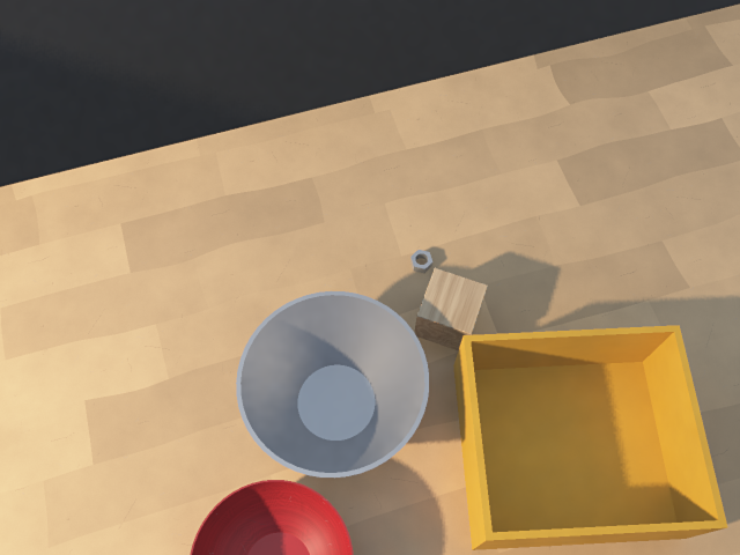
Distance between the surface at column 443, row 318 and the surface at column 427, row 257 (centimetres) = 9.1
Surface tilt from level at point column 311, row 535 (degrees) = 34
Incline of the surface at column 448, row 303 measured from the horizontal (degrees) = 0
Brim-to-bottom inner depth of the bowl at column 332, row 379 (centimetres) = 6.9
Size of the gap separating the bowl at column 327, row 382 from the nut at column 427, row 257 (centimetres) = 9.2
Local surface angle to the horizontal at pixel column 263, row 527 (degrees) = 32
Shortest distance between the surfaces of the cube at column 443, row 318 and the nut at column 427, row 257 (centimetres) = 1.8
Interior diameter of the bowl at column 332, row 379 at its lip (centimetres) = 15.1
